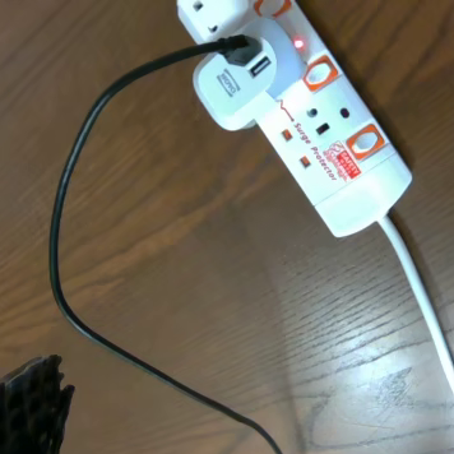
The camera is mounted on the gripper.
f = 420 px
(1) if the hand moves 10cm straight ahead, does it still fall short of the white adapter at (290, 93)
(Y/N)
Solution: Y
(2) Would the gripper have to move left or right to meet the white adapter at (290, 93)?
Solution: right
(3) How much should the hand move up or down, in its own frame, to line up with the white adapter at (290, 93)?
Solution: up: 3.7cm
